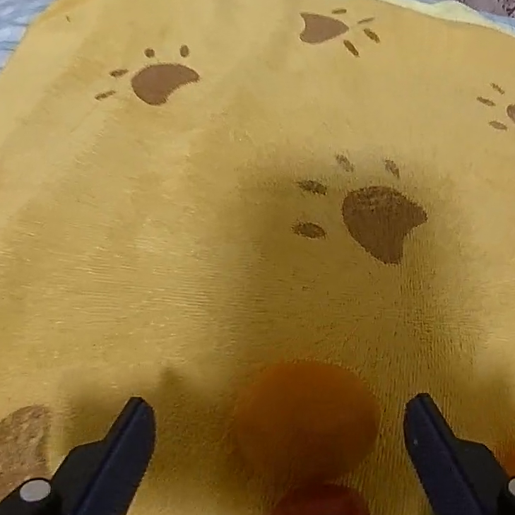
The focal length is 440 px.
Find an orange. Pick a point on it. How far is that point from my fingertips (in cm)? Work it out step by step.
Where the fingertips would meet: pixel (278, 401), depth ≈ 13.1 cm
Orange: pixel (305, 422), depth ≈ 11.0 cm
Ahead = object depth - fingertip depth = 11.0 - 13.1 = -2.1 cm
Right of the fingertips ≈ 0.7 cm
Down from the fingertips ≈ 0.0 cm
Straight-line distance = √(ahead² + right² + down²) = √((-2.1)² + 0.7² + 0.0²) = 2.2 cm
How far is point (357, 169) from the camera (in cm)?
19.8
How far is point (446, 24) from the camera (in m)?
0.29
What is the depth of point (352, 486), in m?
0.12
